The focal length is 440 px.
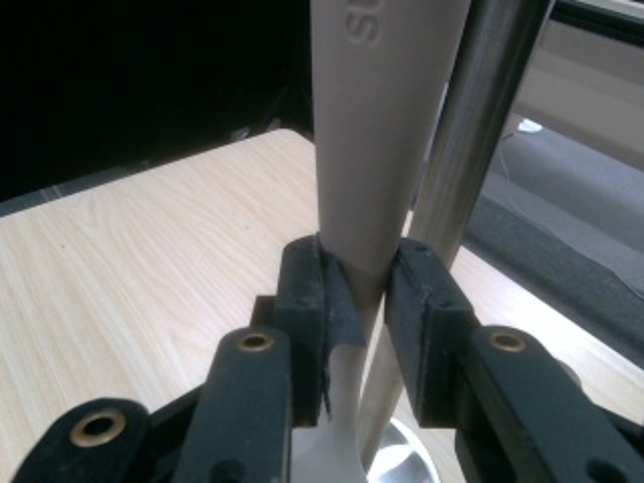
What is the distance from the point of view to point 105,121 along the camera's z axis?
0.752 metres

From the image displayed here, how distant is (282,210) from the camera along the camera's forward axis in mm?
574

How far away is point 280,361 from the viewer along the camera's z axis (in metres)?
0.066

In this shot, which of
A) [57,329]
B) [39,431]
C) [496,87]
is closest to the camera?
[496,87]

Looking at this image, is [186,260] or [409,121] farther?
[186,260]

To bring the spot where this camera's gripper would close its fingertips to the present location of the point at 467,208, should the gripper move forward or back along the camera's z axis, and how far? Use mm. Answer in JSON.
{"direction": "forward", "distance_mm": 34}

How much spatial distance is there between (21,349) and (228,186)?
0.306m

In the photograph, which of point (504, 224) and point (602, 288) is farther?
point (504, 224)

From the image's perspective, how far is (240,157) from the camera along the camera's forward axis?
650 millimetres

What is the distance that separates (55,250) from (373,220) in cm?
49.9

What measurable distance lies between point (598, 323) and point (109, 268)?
148.6 cm

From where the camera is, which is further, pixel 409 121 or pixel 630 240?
pixel 630 240

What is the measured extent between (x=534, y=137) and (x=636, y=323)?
111.0 cm

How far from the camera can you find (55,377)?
14.84 inches

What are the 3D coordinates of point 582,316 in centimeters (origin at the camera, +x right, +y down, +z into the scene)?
(84.4, 24.5, 142.8)

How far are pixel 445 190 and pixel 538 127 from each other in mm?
2412

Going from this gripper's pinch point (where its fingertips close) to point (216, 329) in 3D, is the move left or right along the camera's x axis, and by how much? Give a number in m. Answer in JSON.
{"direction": "left", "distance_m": 0.111}

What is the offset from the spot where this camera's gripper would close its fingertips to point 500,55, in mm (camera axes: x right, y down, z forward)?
(40, -55, 3)

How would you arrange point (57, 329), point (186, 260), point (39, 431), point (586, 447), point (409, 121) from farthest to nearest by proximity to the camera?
point (186, 260)
point (57, 329)
point (39, 431)
point (409, 121)
point (586, 447)

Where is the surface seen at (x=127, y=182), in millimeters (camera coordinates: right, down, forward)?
(-260, -79, 579)

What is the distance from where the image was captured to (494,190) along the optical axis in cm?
187.1

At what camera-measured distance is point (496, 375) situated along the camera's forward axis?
63 millimetres

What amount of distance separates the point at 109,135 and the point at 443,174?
77.1 centimetres

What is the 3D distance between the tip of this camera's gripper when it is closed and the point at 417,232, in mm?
55

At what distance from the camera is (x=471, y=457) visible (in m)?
0.070

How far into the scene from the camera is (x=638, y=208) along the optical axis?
1.874 metres

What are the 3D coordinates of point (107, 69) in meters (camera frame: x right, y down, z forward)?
(-0.359, -0.288, 0.721)
